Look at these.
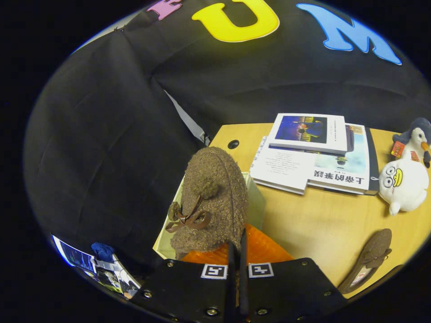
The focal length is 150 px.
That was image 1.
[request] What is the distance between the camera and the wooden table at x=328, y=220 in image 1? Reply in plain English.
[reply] The wooden table at x=328, y=220 in image 1 sits 267 mm from the camera.
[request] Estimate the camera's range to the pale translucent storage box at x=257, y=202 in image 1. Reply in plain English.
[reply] The pale translucent storage box at x=257, y=202 in image 1 sits 335 mm from the camera.
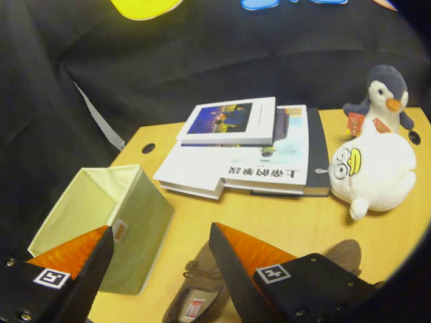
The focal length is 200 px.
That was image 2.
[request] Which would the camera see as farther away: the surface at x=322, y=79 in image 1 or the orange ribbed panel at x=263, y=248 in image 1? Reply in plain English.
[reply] As for the surface at x=322, y=79 in image 1 and the orange ribbed panel at x=263, y=248 in image 1, the farther away is the surface at x=322, y=79 in image 1.
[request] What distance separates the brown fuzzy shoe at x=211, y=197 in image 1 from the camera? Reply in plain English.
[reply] From the lens, the brown fuzzy shoe at x=211, y=197 in image 1 is about 126 mm away.
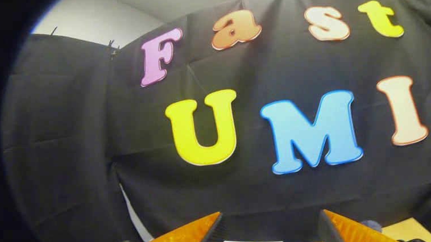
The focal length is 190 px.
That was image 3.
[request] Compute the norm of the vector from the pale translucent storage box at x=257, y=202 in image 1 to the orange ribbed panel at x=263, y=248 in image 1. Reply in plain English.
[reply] Measured point to point, the pale translucent storage box at x=257, y=202 in image 1 and the orange ribbed panel at x=263, y=248 in image 1 are 264 mm apart.
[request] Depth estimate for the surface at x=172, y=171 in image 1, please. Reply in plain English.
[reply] The picture puts the surface at x=172, y=171 in image 1 at a depth of 982 mm.
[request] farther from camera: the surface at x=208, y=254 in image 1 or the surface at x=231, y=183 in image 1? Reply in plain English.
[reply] Depth comparison of the surface at x=208, y=254 in image 1 and the surface at x=231, y=183 in image 1: the farther is the surface at x=231, y=183 in image 1.
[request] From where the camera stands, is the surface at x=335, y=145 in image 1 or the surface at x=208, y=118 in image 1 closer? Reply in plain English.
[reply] Comparing how far the surface at x=335, y=145 in image 1 and the surface at x=208, y=118 in image 1 are from the camera, the nearer is the surface at x=335, y=145 in image 1.
